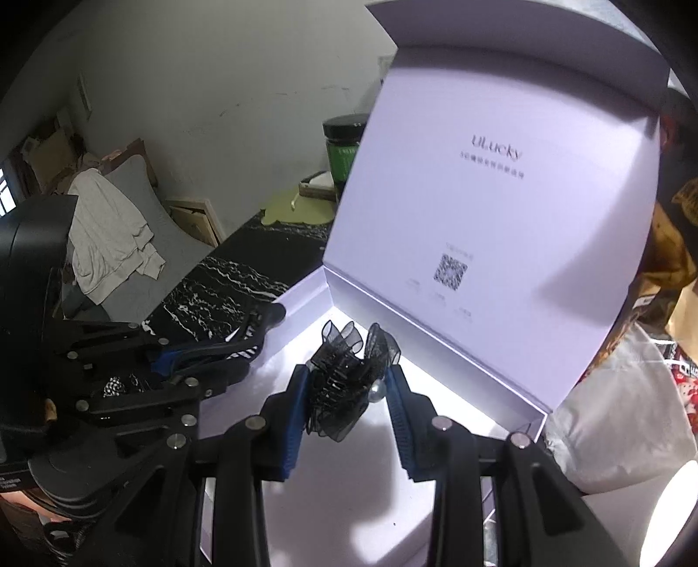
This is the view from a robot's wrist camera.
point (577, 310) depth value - 0.112 m
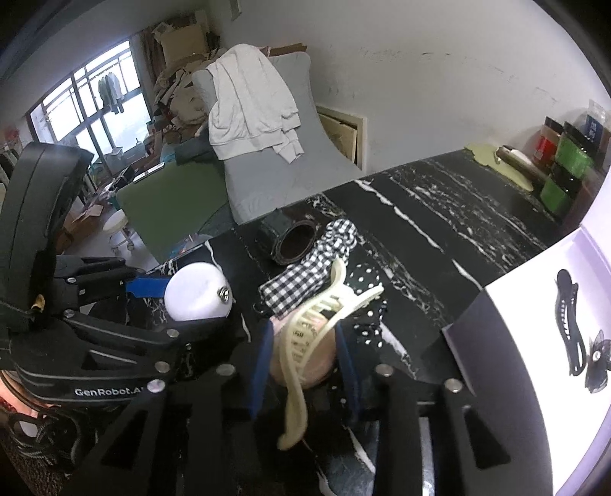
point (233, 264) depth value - 0.204 m
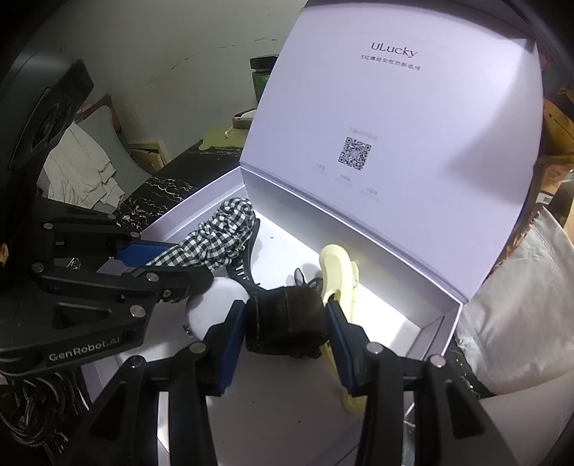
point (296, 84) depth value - 0.146 m
